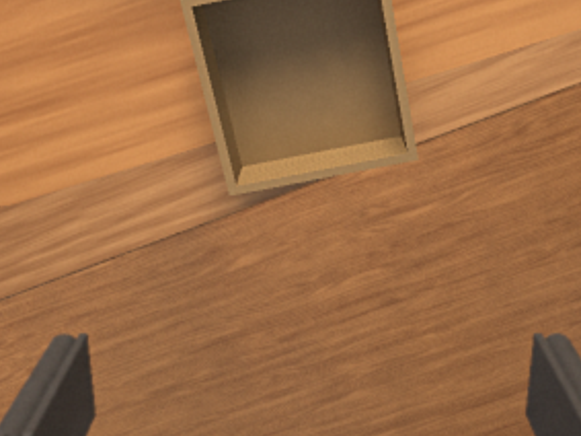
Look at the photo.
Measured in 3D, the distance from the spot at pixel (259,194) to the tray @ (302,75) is 7.2 centimeters.
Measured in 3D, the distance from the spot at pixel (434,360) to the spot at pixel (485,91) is 119.4 centimeters.
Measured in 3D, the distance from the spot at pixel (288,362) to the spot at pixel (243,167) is 116.8 centimeters.
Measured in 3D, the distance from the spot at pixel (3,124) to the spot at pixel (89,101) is 4.9 centimeters.
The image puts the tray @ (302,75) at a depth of 37.9 centimeters.
